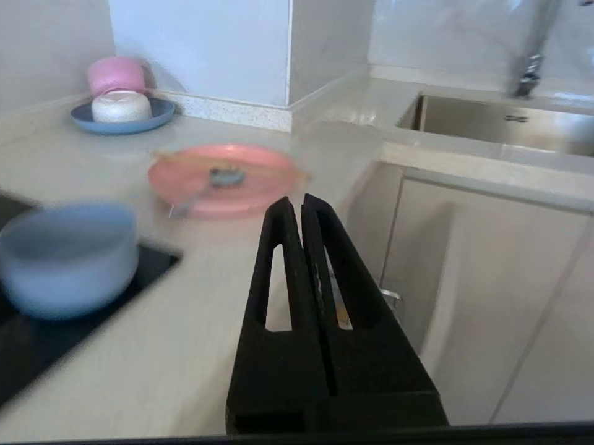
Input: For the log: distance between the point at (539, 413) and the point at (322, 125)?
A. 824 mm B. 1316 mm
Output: A
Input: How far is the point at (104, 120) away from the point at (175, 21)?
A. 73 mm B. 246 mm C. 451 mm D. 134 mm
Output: B
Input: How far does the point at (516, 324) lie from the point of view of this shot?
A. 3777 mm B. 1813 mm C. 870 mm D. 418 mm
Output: C
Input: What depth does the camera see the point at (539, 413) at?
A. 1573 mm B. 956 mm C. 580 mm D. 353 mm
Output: B
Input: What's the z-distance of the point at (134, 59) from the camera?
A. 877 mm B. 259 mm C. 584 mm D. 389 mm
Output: A
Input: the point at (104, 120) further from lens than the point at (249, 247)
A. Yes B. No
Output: A
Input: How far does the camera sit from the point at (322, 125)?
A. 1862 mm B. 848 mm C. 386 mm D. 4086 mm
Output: B
